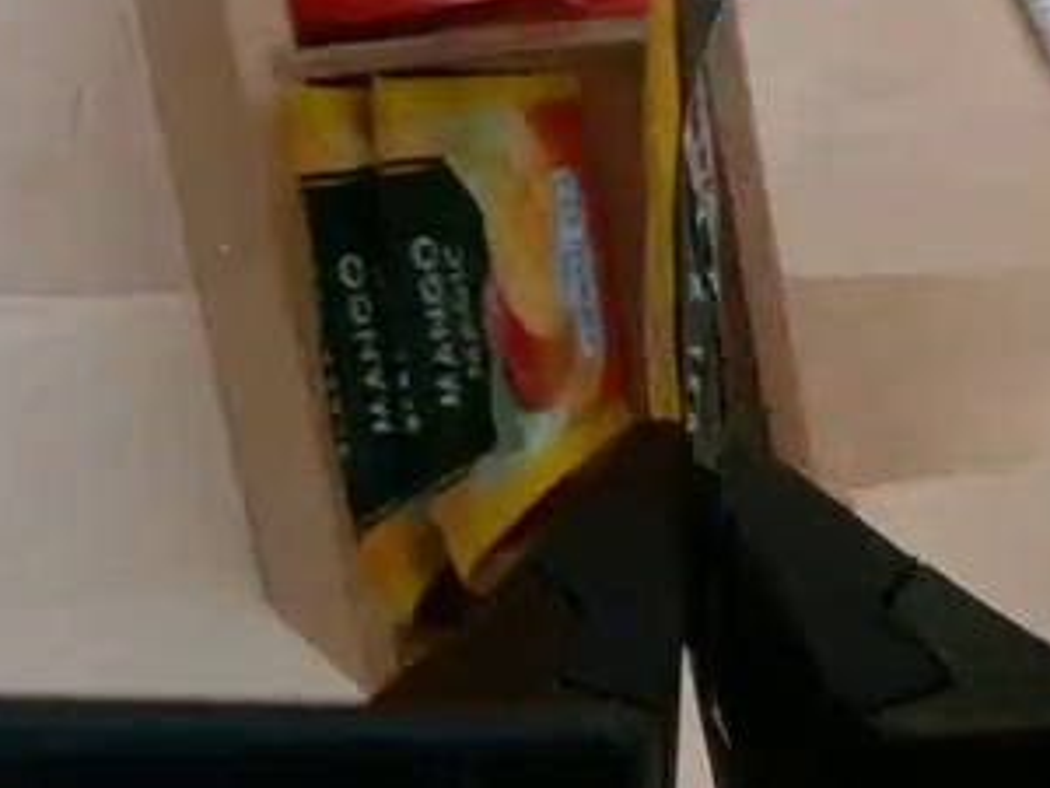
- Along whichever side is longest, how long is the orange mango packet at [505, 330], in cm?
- About 5.7 centimeters
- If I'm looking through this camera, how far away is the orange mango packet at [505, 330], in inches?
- About 5.9 inches
